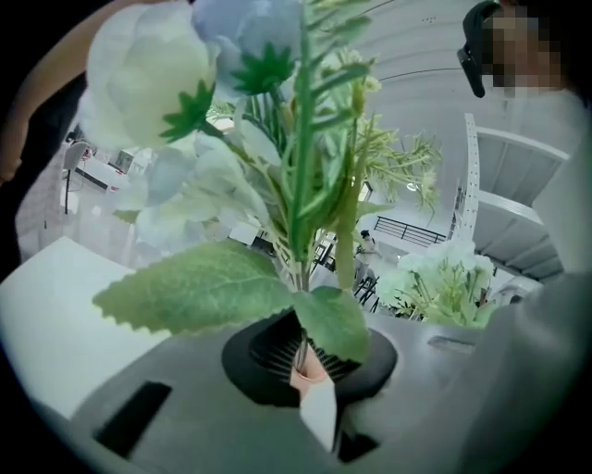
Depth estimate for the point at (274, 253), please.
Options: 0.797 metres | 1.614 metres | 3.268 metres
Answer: 3.268 metres
